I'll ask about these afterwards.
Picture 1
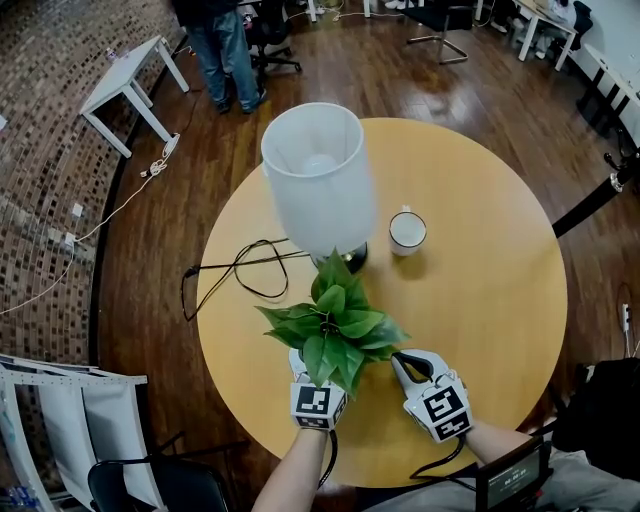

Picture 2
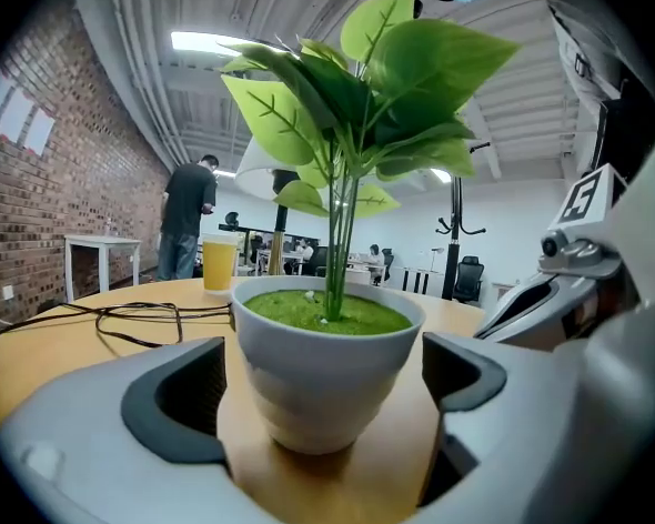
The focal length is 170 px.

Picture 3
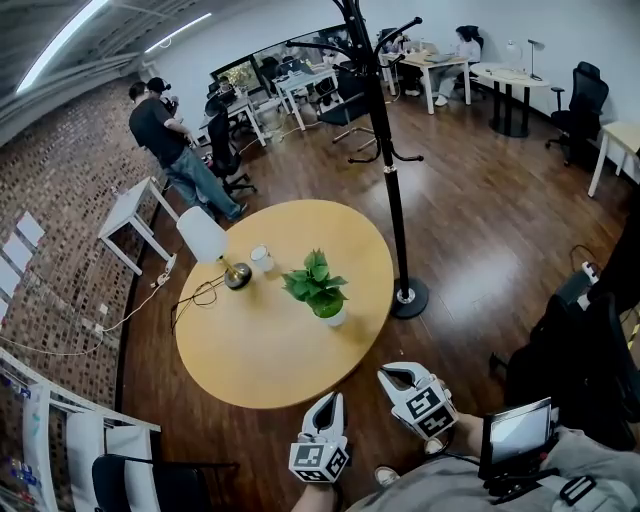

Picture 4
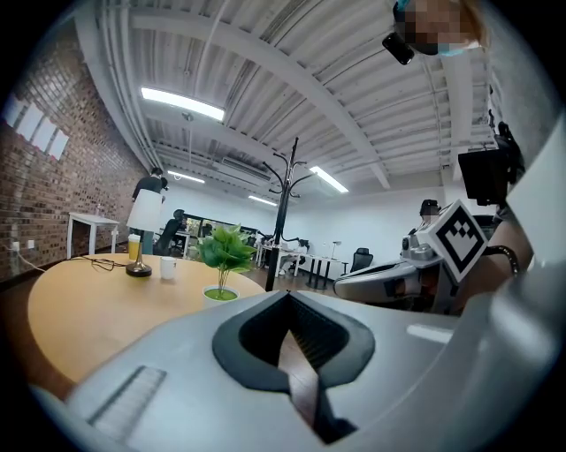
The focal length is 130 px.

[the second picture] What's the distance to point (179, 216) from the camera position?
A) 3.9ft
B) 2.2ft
A)

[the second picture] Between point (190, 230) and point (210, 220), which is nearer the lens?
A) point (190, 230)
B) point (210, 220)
A)

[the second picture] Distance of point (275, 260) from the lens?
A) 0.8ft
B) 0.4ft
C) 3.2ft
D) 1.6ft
A)

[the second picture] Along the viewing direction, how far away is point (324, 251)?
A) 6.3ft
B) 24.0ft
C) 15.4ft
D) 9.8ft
D)

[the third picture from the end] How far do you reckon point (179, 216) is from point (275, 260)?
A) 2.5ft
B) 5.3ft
B)

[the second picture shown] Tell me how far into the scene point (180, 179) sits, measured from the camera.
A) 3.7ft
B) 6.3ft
A)

